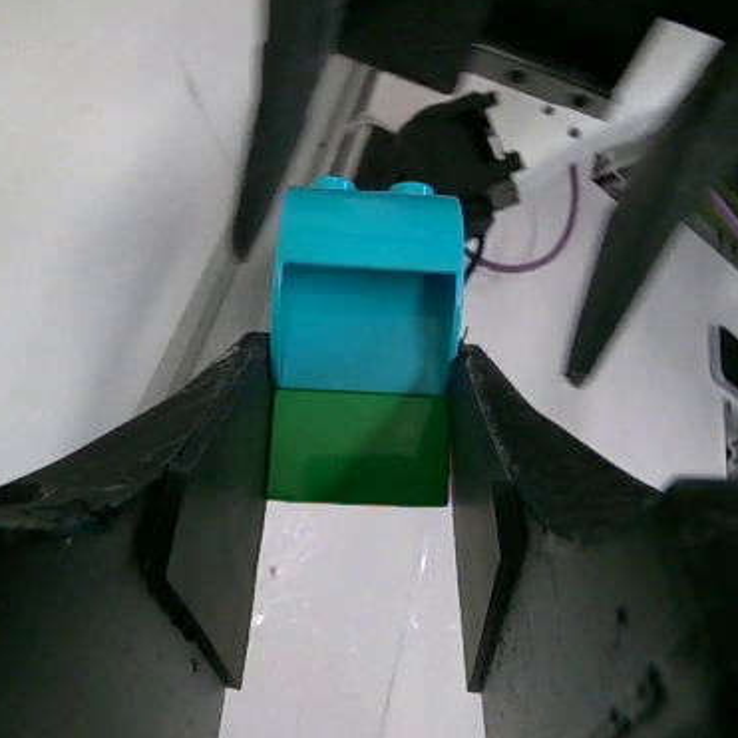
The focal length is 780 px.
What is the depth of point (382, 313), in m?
0.135
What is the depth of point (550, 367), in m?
0.696
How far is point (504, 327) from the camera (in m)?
0.682
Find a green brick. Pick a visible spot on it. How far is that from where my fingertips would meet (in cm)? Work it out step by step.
Where the fingertips would meet: pixel (359, 357), depth ≈ 14.9 cm
Green brick: pixel (345, 450), depth ≈ 13.6 cm
Forward = object depth - fingertip depth = 13.6 - 14.9 = -1.3 cm
Right of the fingertips ≈ -0.2 cm
Down from the fingertips ≈ 1.5 cm
Distance = √(forward² + right² + down²) = √((-1.3)² + (-0.2)² + 1.5²) = 2.0 cm
